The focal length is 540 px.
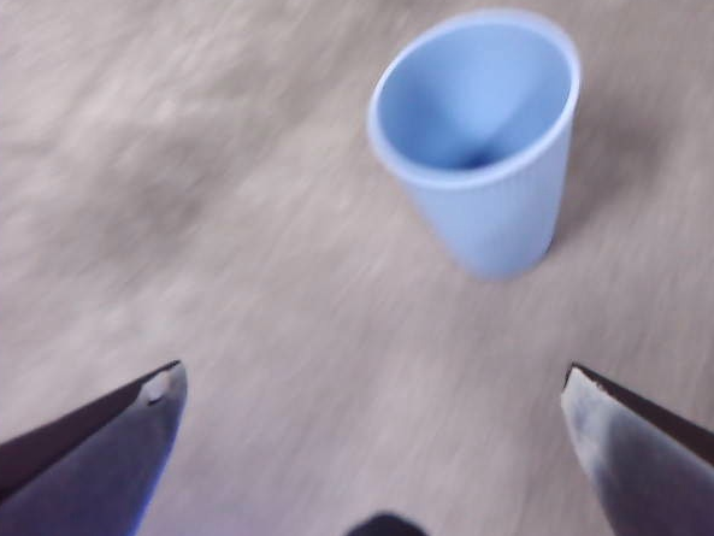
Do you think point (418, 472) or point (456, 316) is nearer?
point (418, 472)

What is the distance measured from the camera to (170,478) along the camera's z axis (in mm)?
302

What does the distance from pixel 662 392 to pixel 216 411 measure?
0.229 meters

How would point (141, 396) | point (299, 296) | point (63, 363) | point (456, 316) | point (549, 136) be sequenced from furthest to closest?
point (63, 363), point (299, 296), point (456, 316), point (549, 136), point (141, 396)

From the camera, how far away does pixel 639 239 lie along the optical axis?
0.269m

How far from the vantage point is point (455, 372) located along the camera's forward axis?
272 mm

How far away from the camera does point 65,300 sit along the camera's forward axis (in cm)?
39.5

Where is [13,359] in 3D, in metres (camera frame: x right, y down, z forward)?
(-0.237, 0.063, 0.386)

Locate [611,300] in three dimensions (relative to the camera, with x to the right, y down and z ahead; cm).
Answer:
(12.4, 1.6, 26.1)

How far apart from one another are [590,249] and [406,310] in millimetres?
101

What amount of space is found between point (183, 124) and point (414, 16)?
0.648ft

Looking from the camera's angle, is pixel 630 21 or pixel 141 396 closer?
pixel 141 396

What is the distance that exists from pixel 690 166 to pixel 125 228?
0.367 metres

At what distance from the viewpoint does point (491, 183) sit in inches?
7.71

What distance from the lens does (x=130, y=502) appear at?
10.6 centimetres

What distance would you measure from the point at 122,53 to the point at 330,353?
39.0cm

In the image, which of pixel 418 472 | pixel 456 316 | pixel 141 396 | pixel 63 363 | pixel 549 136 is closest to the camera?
pixel 141 396

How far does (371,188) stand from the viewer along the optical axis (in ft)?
1.130

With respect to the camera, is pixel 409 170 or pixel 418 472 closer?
pixel 409 170

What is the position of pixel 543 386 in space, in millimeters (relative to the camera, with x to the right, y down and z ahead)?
(88, 56, 254)

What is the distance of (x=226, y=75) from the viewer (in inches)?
17.66

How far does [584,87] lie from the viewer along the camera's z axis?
32.2cm

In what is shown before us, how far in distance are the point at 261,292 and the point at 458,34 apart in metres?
0.186
